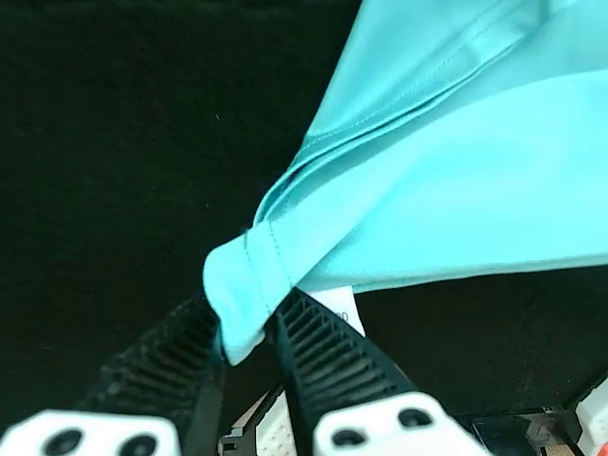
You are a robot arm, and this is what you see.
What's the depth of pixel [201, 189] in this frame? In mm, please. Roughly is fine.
I'd say 215 mm.
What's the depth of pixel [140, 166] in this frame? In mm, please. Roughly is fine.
I'd say 212 mm.
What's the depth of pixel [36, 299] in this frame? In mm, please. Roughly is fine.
I'd say 241 mm.
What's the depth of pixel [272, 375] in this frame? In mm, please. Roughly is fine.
I'd say 258 mm.
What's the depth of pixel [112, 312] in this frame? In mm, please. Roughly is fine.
I'd say 243 mm.
